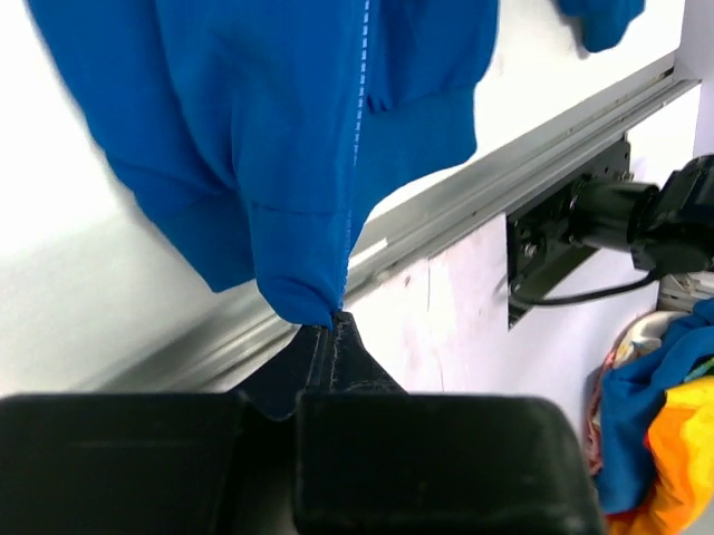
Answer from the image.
[request] Relative to the camera, is the spot at x=363, y=282 farther off than the spot at x=172, y=96?
[reply] Yes
[request] For this image, determine the depth of the spot at x=494, y=272. Measure in inches. Just the number.
[reply] 14.7
[request] Out of the spot at x=70, y=194 and the spot at x=609, y=284, which one is the farther away?
[reply] spot at x=609, y=284
[request] What is the depth value of the spot at x=523, y=35? Measure in inches. Just the number.
[reply] 12.4
[request] Depth of the spot at x=671, y=19 from the viewer? Measure in inches. Just the number.
[reply] 17.6
